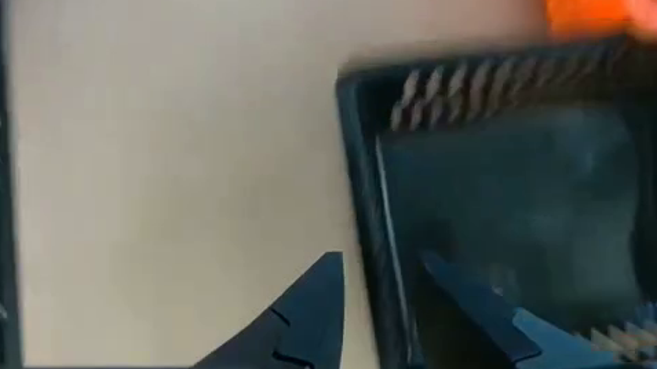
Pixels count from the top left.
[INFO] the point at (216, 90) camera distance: 167 millimetres
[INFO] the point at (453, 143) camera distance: 168 millimetres
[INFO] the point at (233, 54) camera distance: 167 millimetres
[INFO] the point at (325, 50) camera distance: 168 millimetres
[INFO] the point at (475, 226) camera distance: 168 millimetres
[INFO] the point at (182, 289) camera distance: 166 millimetres
